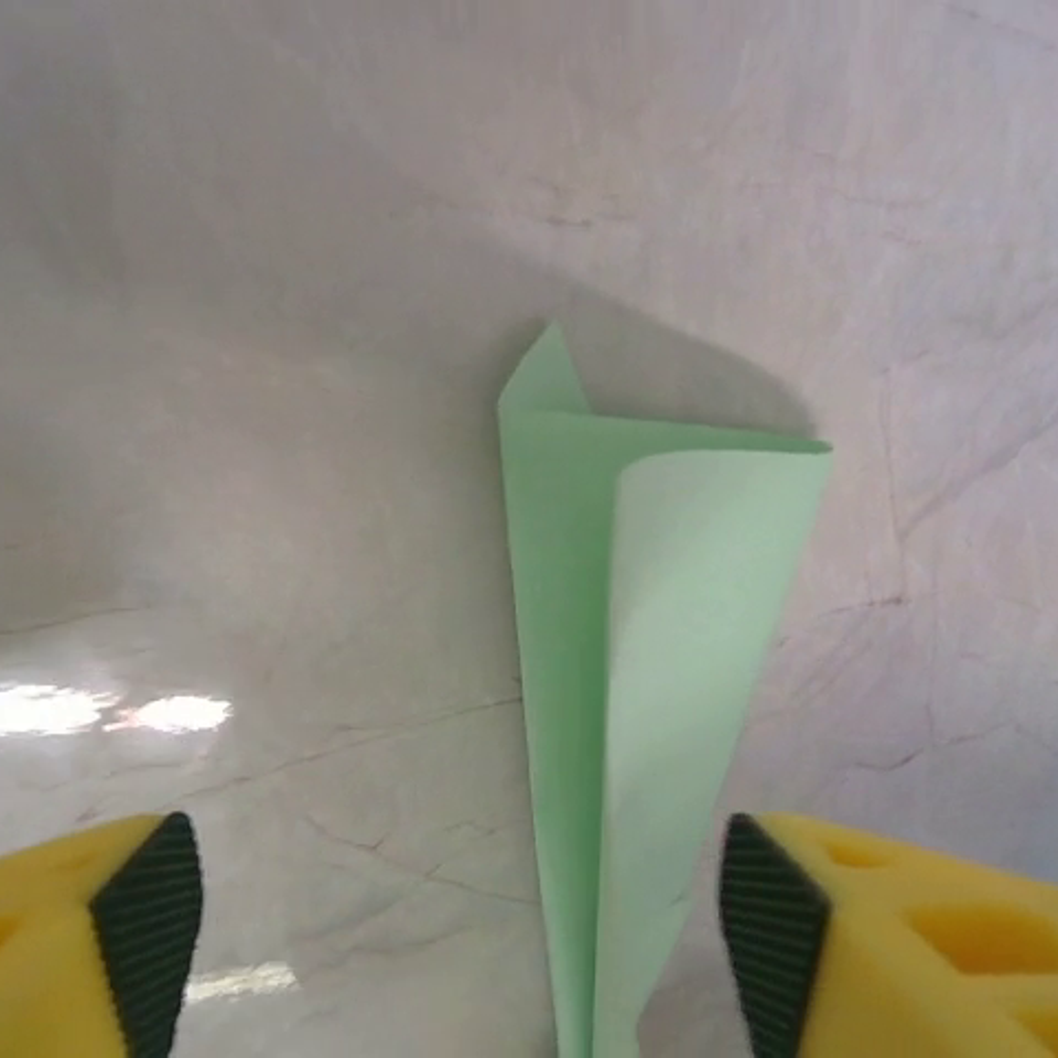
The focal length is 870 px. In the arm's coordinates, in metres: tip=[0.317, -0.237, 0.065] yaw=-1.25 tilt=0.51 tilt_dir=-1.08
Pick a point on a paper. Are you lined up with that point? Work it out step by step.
Paper: at (662, 662)
Spot straight below the gripper: (304, 663)
Error right in the image ~ 0.070 m
Error up in the image ~ -0.018 m
Image right, in the arm's axes = (cos(yaw), sin(yaw)) = (cos(-1.25), sin(-1.25)) = (0.315, -0.949)
Image up, in the arm's axes = (-sin(yaw), cos(yaw)) = (0.949, 0.315)
Move = error right * image right + error up * image up = 0.070 * (0.315, -0.949) + (-0.018) * (0.949, 0.315) = (0.005, -0.072) m
Goal = tip + move = (0.317, -0.237) + (0.005, -0.072) = (0.322, -0.309) m
Length of the move = sqrt(0.005**2 + (-0.072)**2) = 0.072 m
Lined up (within 0.02 m)? 0.072 >= 0.02, so no
